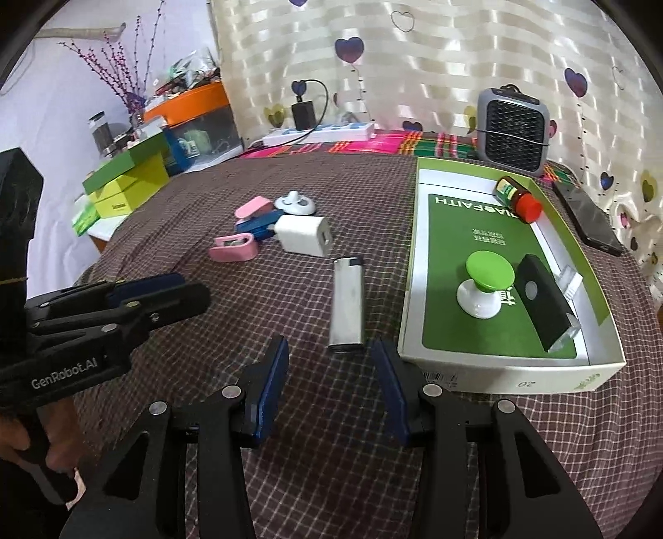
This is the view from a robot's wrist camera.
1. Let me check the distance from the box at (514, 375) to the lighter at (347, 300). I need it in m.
0.111
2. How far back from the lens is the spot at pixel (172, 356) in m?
0.155
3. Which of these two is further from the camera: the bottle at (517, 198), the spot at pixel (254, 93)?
spot at pixel (254, 93)
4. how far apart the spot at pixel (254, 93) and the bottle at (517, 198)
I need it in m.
0.651
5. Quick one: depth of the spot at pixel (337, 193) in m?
0.287
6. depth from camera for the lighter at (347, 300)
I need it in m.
0.163
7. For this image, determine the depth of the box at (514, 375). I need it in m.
0.097
